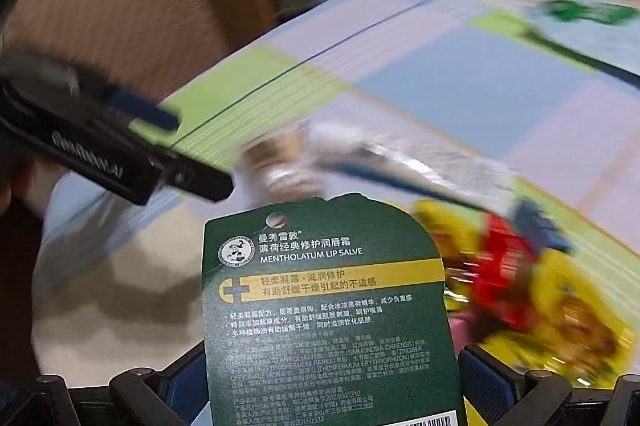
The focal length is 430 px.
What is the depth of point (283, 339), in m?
0.11
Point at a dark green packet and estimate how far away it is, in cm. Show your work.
Position in the image: (330, 359)
Endpoints: (206, 352), (448, 324)
Size in pixels = √((448 - 206)² + (352 - 324)²) = 244 px
Physical size ≈ 6.6 cm
Distance from the camera = focal length · physical size / size in pixels = 430 · 6.6 / 244 = 11.6 cm
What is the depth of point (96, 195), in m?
0.32
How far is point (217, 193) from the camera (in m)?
0.21
